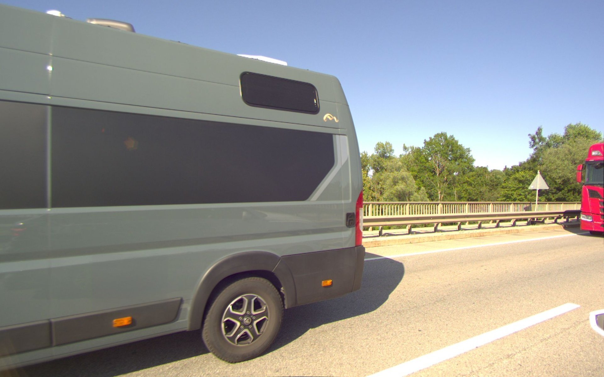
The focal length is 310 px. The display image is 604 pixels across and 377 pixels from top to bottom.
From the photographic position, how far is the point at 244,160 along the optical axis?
8.84 ft

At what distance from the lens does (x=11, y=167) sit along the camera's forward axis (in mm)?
1928

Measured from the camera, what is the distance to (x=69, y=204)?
208 cm

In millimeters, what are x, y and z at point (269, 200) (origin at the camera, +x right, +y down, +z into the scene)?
(-311, 81, 2788)

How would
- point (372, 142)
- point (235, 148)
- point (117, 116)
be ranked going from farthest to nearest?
1. point (372, 142)
2. point (235, 148)
3. point (117, 116)

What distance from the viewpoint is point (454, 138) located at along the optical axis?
247 feet

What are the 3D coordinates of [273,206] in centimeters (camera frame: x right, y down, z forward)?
(-28, 14, 278)

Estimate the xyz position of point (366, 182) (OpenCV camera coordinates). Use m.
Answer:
(0.69, -0.09, 3.41)

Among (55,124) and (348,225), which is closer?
(55,124)

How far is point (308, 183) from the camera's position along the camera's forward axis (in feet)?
10.0

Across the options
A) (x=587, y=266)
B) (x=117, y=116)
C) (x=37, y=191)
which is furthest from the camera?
(x=587, y=266)

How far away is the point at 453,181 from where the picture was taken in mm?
56784

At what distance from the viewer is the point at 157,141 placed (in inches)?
92.2

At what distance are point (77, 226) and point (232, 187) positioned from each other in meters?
1.09

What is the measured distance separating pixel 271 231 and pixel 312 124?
110 centimetres

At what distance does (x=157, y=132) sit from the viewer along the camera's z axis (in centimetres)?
235

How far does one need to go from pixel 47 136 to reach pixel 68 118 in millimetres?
164

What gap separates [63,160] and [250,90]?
1508 millimetres

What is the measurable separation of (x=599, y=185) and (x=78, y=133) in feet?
52.0

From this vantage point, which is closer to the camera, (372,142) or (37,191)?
(37,191)

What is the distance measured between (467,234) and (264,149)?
10.3m

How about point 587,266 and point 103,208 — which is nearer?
point 103,208

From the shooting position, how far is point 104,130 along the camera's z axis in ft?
7.25
